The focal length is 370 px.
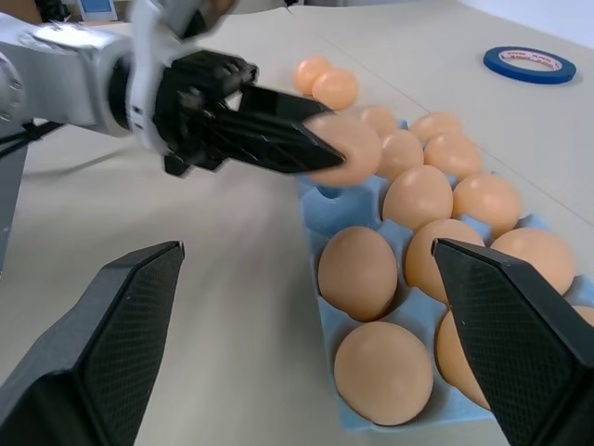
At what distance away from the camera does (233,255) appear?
0.819 ft

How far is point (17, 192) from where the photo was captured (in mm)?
275

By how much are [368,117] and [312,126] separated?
0.449ft

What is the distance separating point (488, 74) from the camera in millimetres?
483

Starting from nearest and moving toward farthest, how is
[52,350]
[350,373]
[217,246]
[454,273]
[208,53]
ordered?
[52,350], [454,273], [350,373], [208,53], [217,246]

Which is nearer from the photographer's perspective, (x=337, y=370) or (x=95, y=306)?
(x=95, y=306)

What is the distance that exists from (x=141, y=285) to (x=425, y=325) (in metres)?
0.14

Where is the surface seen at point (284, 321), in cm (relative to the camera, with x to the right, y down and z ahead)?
(-0.4, 5.9, 21.5)

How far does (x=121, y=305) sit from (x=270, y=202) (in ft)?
0.73

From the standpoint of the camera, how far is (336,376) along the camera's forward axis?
158mm

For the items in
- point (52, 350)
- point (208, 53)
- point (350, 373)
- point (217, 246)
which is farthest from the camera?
point (217, 246)

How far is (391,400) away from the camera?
143mm

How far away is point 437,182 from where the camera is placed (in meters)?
0.23

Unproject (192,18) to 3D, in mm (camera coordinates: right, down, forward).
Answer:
(-45, -93, 165)

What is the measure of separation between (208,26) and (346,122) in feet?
0.27

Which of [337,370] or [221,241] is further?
[221,241]

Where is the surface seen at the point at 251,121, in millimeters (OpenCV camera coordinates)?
(-19, -48, 174)

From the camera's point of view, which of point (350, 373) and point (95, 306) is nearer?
point (95, 306)

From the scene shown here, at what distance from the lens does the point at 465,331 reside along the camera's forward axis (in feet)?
0.28

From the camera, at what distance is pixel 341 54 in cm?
52.1

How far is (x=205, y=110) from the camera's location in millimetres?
180

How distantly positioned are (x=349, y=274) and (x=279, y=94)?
4.59 inches

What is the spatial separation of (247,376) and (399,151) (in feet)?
0.58
